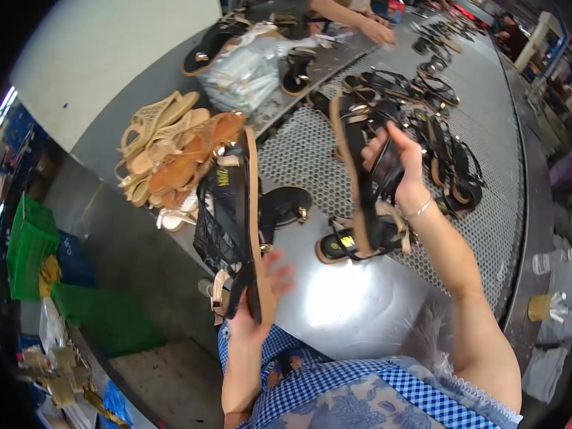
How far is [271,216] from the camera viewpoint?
1.421ft

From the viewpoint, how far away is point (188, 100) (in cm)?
45.1

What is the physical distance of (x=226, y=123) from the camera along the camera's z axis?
457 millimetres

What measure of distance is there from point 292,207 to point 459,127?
0.68m

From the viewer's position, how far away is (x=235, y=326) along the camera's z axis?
0.25 meters

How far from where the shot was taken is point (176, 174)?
0.39 metres

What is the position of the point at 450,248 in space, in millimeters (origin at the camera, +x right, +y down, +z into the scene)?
(248, 51, 262)

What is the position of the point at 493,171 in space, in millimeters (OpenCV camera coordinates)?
(698, -159, 482)

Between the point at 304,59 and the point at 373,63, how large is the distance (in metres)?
0.31

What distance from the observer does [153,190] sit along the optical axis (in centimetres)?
41.4

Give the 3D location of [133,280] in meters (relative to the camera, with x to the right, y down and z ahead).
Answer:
(-1.055, 0.425, 1.177)

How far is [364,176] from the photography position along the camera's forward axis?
29.9cm

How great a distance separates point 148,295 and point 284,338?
109.9 centimetres

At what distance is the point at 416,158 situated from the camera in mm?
251

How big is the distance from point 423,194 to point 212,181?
36.2 centimetres

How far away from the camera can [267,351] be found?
457 millimetres
